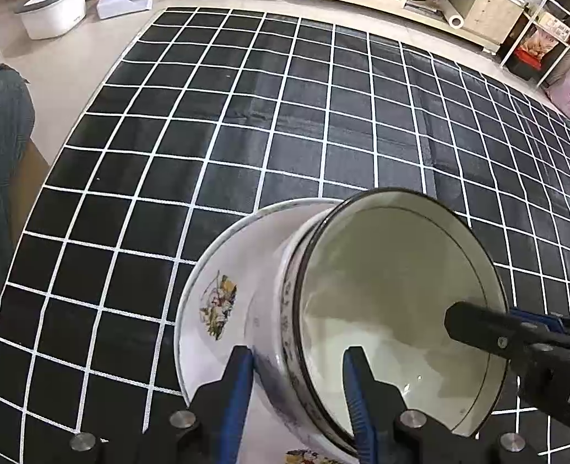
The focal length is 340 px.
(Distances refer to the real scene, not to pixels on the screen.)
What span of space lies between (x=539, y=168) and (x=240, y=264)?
0.41 meters

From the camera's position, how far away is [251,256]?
0.644 ft

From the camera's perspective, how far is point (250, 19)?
15.42 inches

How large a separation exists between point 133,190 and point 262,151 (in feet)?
0.37

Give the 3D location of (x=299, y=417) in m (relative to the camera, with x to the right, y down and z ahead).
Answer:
(0.004, 0.059, 0.097)

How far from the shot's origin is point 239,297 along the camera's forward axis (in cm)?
19.3

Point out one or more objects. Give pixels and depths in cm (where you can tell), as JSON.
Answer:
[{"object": "black checked tablecloth", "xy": [291, 116], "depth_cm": 30.8}, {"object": "white bowl", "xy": [390, 304], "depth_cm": 14.6}, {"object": "white plate", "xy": [219, 304], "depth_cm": 18.3}, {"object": "white basin", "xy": [52, 8]}]

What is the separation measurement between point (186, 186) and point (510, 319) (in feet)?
0.77

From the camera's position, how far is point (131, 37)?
3.299 ft

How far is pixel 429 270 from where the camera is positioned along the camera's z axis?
14.3 cm

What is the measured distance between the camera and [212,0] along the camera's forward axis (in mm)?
1175

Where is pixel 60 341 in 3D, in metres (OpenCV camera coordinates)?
(-0.158, 0.071, 0.189)

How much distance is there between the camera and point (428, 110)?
1.149 feet

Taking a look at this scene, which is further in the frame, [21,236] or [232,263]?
[21,236]

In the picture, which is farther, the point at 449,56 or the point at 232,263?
the point at 449,56

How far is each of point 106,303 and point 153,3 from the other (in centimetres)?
148.2

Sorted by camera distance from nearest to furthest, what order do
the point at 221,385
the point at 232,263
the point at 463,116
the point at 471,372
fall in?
the point at 221,385, the point at 471,372, the point at 232,263, the point at 463,116

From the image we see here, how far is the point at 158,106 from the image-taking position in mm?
295
